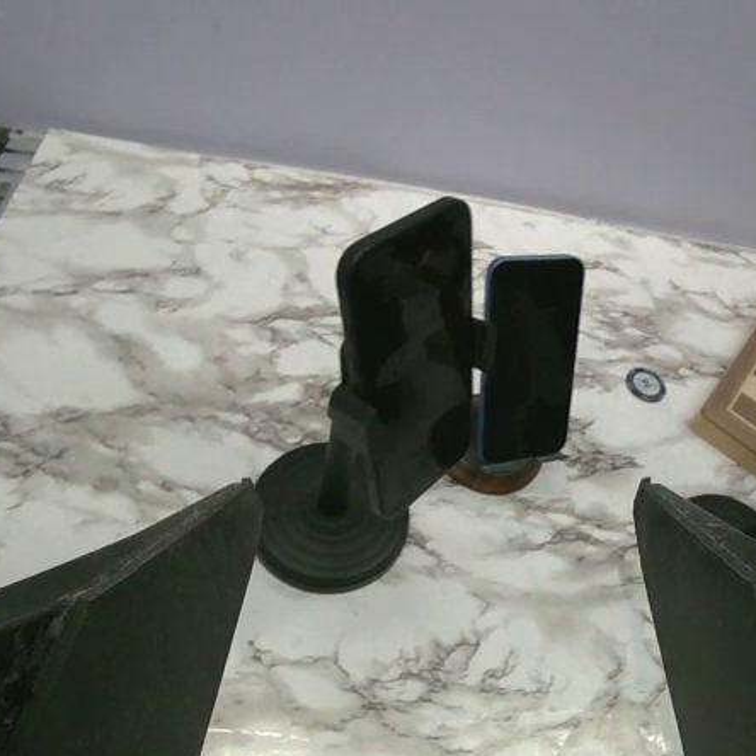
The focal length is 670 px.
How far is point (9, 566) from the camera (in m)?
0.402
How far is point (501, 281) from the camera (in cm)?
42.5
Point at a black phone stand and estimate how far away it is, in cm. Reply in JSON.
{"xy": [324, 544], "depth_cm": 44.5}
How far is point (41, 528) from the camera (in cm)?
41.9
